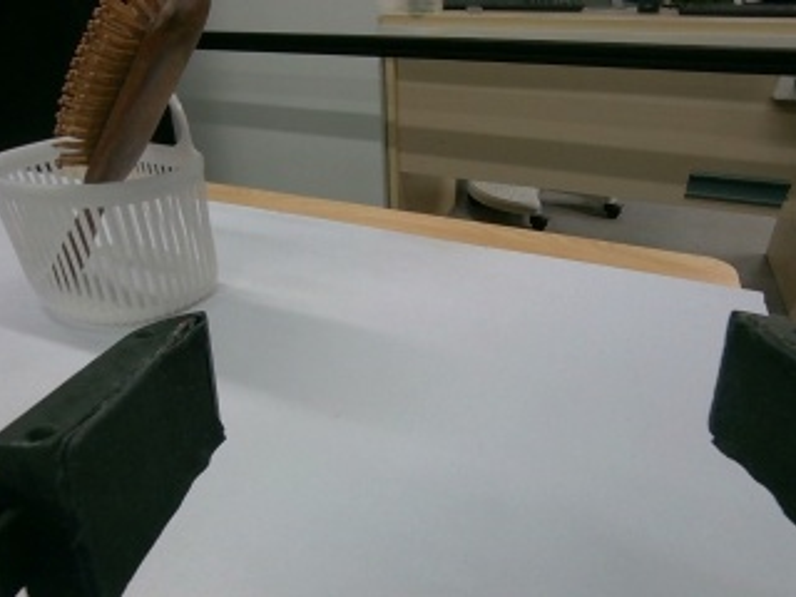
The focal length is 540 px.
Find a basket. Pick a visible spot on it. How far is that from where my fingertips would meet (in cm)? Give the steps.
Where the fingertips would meet: at (459, 330), depth ≈ 11.2 cm
Basket: at (113, 242), depth ≈ 31.2 cm
Ahead = object depth − fingertip depth = 31.2 − 11.2 = 20.0 cm
Right of the fingertips ≈ -18.5 cm
Down from the fingertips ≈ -3.9 cm
Total distance = √(ahead² + right² + down²) = √(20.0² + (-18.5)² + (-3.9)²) = 27.5 cm
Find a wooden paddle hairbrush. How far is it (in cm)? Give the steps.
Location: (138, 43)
Opposite edges: (75, 57), (167, 101)
Span in the image = √((167 − 75)² + (101 − 57)²) = 102 px
True span ≈ 4.9 cm
Depth = focal length × true span / span in the image = 540 × 4.9 / 102 = 25.9 cm
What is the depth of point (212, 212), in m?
0.510
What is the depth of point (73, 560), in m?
0.060
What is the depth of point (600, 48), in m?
0.974
